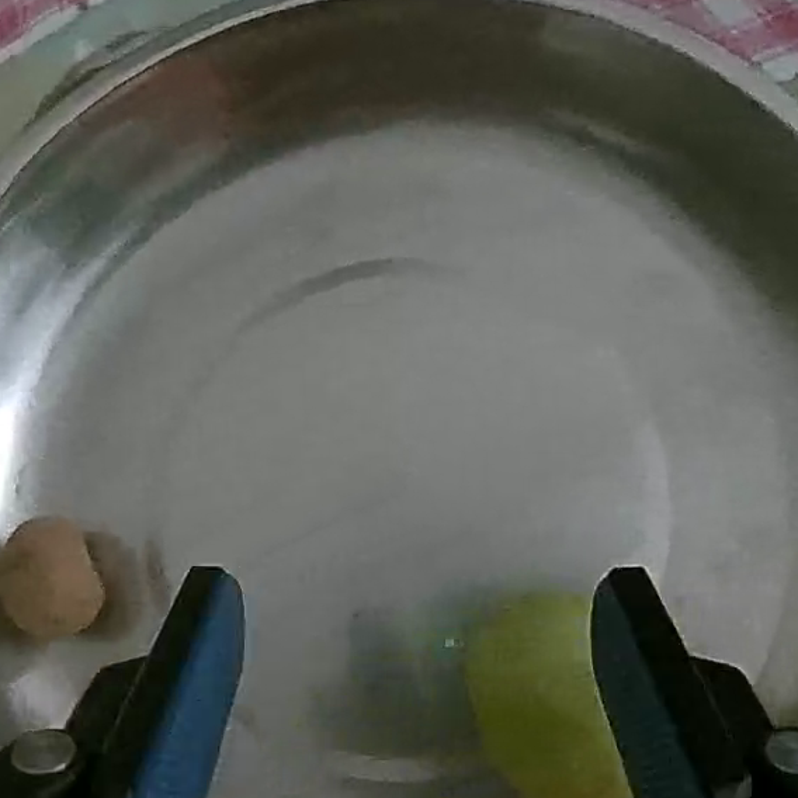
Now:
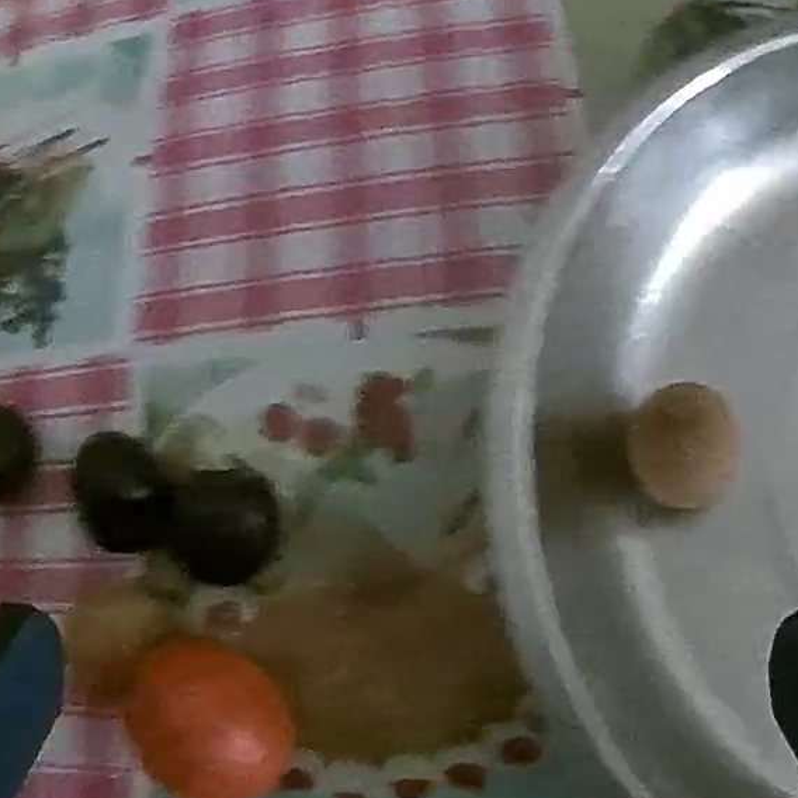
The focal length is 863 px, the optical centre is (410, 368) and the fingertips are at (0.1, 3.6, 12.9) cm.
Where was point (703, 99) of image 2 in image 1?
out of view
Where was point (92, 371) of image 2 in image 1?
out of view
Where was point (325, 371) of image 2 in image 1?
out of view
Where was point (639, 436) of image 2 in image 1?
[1, 580]
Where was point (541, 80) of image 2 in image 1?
out of view
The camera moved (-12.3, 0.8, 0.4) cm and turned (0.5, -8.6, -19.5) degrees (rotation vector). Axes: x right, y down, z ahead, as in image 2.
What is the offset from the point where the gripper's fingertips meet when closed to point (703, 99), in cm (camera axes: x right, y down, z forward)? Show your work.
In image 1: out of view, so can't triangulate
Depth by eye ≈ 18.9 cm
Right of the camera ≈ 6.9 cm
Down from the camera ≈ -6.4 cm
From the fingertips = (right, down, depth) - fingertips = (6.9, -6.4, 18.9) - (0.1, 3.6, 12.9) = (6.8, -10.0, 6.0) cm
Between the fingers? no
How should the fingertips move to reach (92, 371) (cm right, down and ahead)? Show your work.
In image 1: out of view, so can't triangulate
Depth by eye ≈ 22.2 cm
Right of the camera ≈ -8.6 cm
Down from the camera ≈ 0.1 cm
From the fingertips = (right, down, depth) - fingertips = (-8.6, 0.1, 22.2) - (0.1, 3.6, 12.9) = (-8.7, -3.5, 9.3) cm
Between the fingers? no
